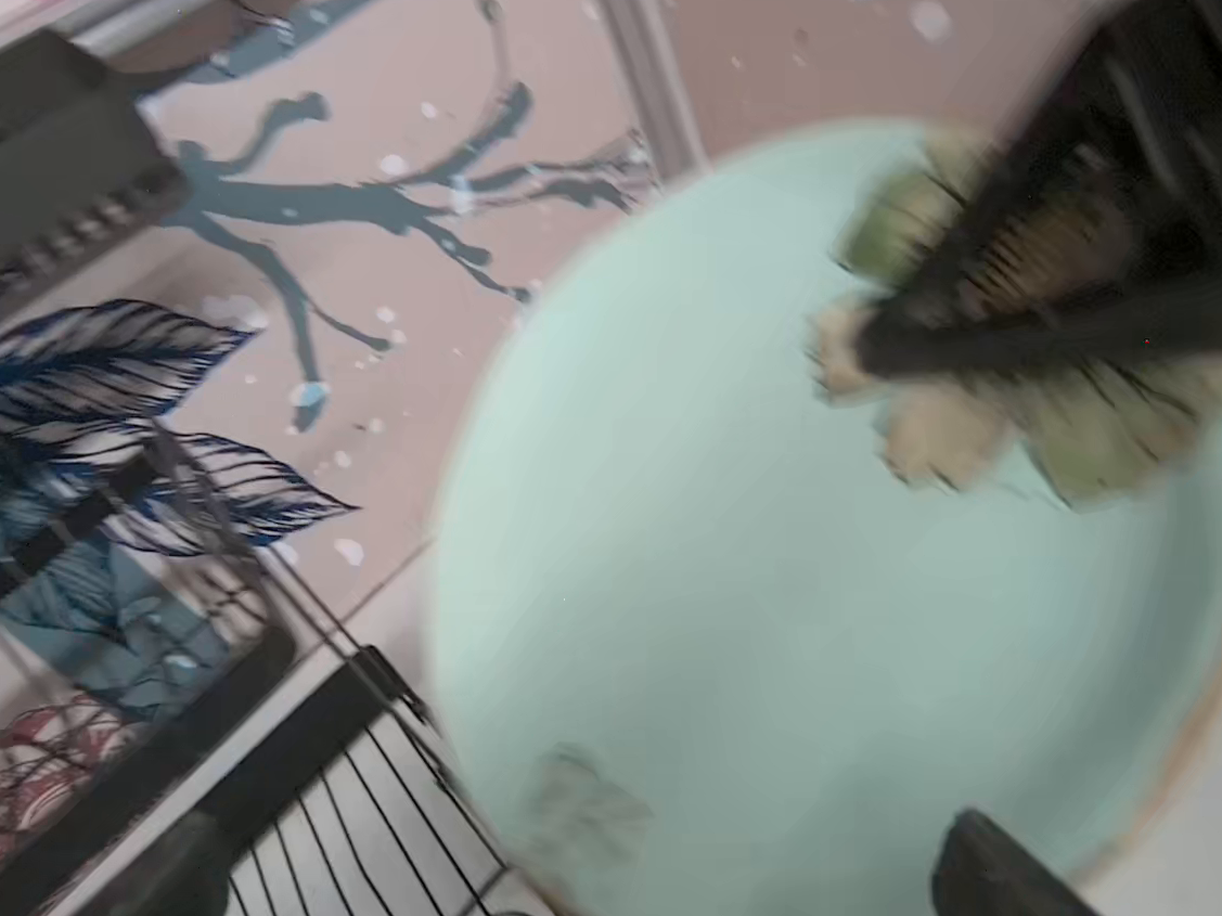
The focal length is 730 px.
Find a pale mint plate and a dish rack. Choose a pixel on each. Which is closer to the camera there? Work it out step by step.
Pale mint plate: pixel (775, 558), depth ≈ 18.0 cm
Dish rack: pixel (325, 864), depth ≈ 41.8 cm
Compare the depths: 18.0 < 41.8
Closer: pale mint plate
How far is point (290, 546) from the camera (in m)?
0.607
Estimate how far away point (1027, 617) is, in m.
0.137
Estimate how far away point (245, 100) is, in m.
0.518
